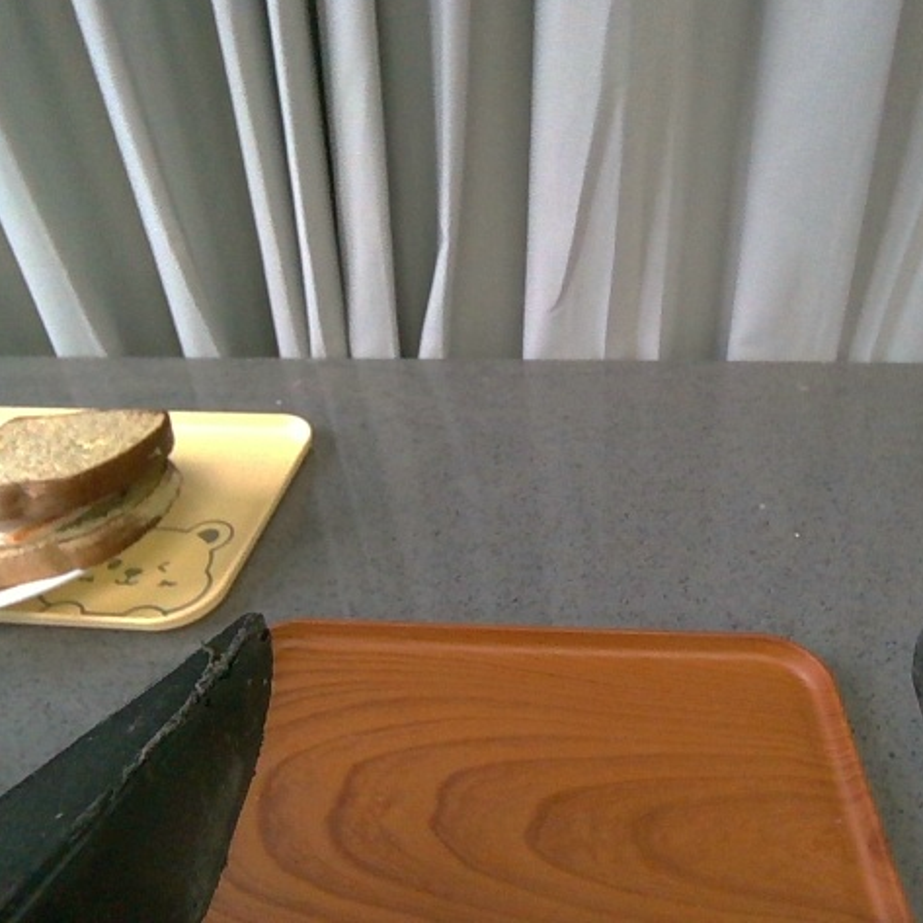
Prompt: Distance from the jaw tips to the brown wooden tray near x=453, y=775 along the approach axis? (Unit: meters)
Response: 0.156 meters more.

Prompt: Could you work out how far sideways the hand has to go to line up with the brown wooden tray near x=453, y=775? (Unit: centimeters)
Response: Estimate: 4.2 centimeters to the left.

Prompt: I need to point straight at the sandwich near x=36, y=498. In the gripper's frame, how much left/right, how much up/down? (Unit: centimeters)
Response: Move the gripper 27.8 centimeters to the left and 15.7 centimeters down.

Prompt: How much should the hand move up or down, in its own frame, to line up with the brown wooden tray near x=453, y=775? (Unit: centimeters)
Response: Go 22.7 centimeters down.

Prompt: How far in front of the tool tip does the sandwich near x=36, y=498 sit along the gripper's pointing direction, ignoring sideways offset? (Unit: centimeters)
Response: Approx. 27.7 centimeters.

